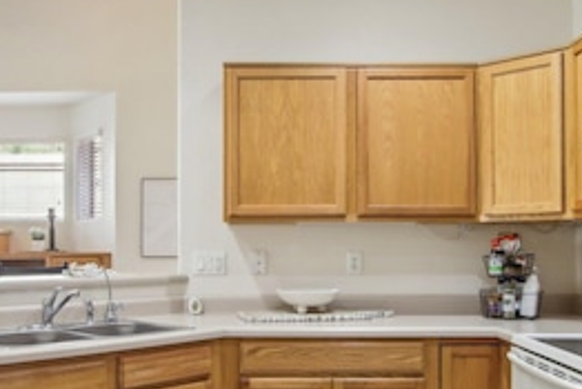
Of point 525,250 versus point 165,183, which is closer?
point 525,250

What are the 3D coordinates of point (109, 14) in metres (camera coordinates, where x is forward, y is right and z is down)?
(6.57, -1.79, -1.73)

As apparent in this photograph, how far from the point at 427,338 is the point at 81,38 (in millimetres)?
5096

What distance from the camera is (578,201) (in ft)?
8.97

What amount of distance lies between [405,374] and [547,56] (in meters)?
1.50

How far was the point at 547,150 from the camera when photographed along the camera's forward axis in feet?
9.37

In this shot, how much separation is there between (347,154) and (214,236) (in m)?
0.80

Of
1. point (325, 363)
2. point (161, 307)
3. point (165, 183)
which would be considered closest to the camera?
point (325, 363)

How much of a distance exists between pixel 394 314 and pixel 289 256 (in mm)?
610

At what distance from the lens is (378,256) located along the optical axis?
3346 mm

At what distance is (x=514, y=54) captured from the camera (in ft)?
11.1

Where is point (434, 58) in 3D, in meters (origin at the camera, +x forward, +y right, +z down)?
(3.41, 0.73, -0.67)

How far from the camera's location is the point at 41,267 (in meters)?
6.46

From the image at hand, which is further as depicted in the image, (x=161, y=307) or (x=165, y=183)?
(x=165, y=183)

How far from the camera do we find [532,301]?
9.74ft

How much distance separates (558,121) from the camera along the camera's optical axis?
283 centimetres

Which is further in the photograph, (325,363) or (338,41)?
(338,41)

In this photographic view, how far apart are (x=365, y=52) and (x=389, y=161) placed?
65 centimetres

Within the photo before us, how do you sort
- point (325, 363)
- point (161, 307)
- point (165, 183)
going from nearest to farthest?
1. point (325, 363)
2. point (161, 307)
3. point (165, 183)

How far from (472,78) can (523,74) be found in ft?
0.82

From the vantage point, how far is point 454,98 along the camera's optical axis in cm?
316

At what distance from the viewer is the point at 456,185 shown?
3.11m

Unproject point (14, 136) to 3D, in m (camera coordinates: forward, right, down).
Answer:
(6.96, -2.96, -0.59)
